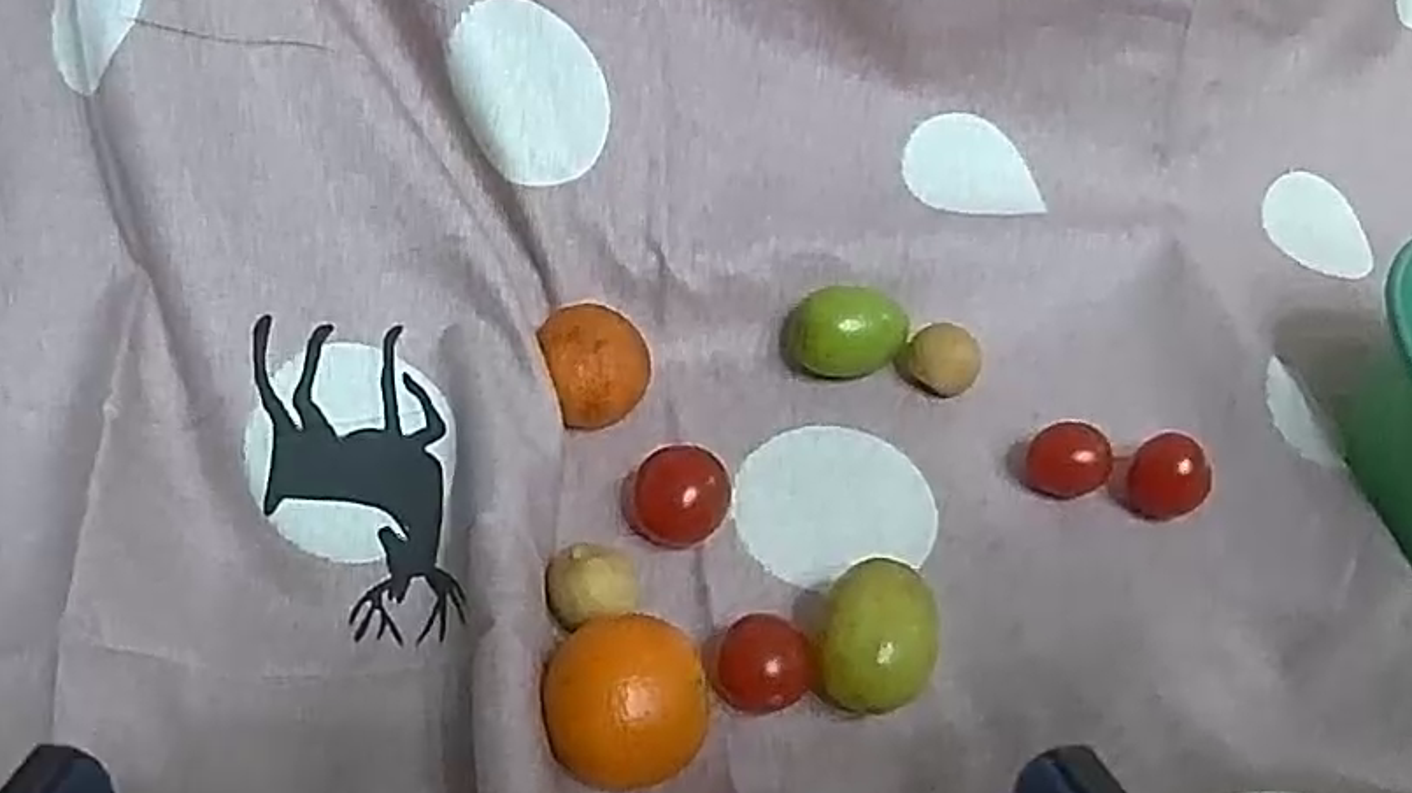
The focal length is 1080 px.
(1) will need to grip the small round fruit at <627, 700>, how wide is it
Answer in metres.
Solution: 0.042
(2) Tell me how far into the scene the big orange at <597, 360> sits, measured from the camera. Answer in metres.
Solution: 0.352
(3) Could you estimate how far the tomato at <676, 495> is from the camera? Answer in metres.
Solution: 0.324
(4) Give me the depth of the small round fruit at <627, 700>. Answer in metres.
Solution: 0.260
